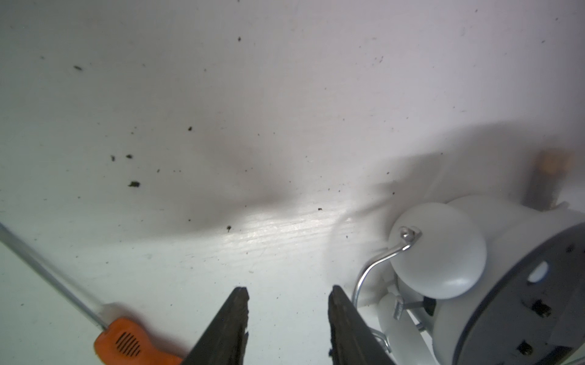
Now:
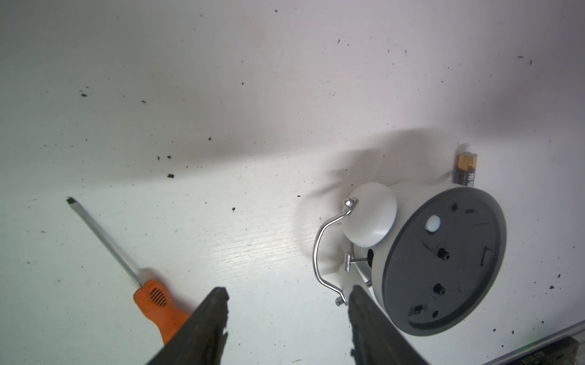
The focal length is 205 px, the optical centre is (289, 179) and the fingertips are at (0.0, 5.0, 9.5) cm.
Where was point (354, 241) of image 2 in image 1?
[413, 287]
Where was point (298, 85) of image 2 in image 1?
[328, 45]
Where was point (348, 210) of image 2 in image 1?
[405, 244]
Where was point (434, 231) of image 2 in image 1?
[537, 281]
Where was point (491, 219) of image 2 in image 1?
out of view
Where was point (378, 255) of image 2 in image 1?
[449, 312]
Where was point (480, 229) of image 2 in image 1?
out of view
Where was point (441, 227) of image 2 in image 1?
[547, 274]
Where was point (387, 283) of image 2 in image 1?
[463, 354]
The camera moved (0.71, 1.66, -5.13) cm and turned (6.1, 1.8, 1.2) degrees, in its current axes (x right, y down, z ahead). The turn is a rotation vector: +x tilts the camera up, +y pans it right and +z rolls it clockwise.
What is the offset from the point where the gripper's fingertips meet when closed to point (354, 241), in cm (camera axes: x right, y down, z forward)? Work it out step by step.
Match in image 1: (413, 287)
Lens distortion: small
With the camera's turn undone = (413, 287) rotated by (-6.1, -1.8, -1.2) degrees = (414, 311)
Parallax in y = 311 - 241 = 70 px
Pixels from centre = 311 - 179 = 132 px
Depth = (focal length * move down - pixels from centre * move ahead) / parallax = (205 * 1.66 - 132 * (-5.13)) / 70 = (340.3 - (-677.16)) / 70 = 1017.46 / 70 = 14.5 cm
Right of the camera ~ 4.6 cm
Down from the camera ~ 4.1 cm
From the fingertips = (right, down, depth) - fingertips = (4.6, 4.1, 14.5) - (0.0, 5.0, 9.5) = (4.6, -0.9, 5.0) cm
Between the fingers? no
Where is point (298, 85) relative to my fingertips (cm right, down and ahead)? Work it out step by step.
Match in image 1: (328, 45)
Lens distortion: small
With the camera's turn undone = (328, 45) rotated by (-6.1, -1.8, -1.2) degrees = (317, 74)
Parallax in x = 317 - 298 = 19 px
Pixels from centre = 317 - 289 = 28 px
Depth = (focal length * move right - pixels from centre * move ahead) / parallax = (205 * 0.71 - 28 * (-5.13)) / 19 = (145.55 - (-143.64)) / 19 = 289.19 / 19 = 15.2 cm
Right of the camera ~ 0.7 cm
Down from the camera ~ -6.6 cm
From the fingertips = (right, down, depth) - fingertips = (0.7, -6.6, 15.2) - (0.0, 5.0, 9.5) = (0.7, -11.6, 5.7) cm
Between the fingers? no
